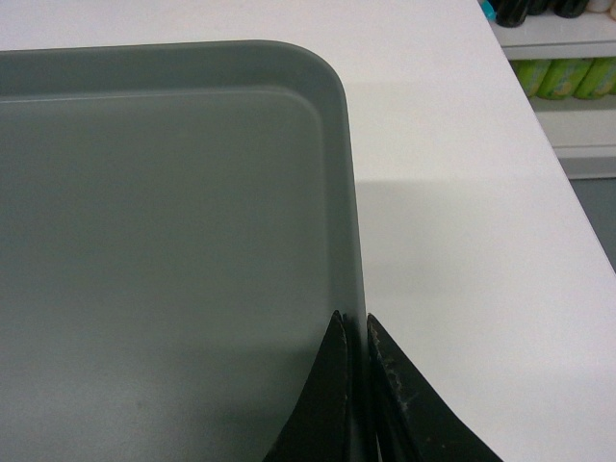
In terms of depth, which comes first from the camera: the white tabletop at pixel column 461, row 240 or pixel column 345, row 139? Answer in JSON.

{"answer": "pixel column 345, row 139"}

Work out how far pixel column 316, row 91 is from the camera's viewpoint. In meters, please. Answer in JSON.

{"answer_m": 0.147}

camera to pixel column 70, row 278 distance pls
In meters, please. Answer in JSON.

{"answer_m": 0.118}

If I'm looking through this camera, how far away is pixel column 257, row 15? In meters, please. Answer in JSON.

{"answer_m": 0.376}

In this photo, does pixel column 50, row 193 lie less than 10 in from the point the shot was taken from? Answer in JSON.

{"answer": true}

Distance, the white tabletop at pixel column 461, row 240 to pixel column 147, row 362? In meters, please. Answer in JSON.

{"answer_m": 0.184}

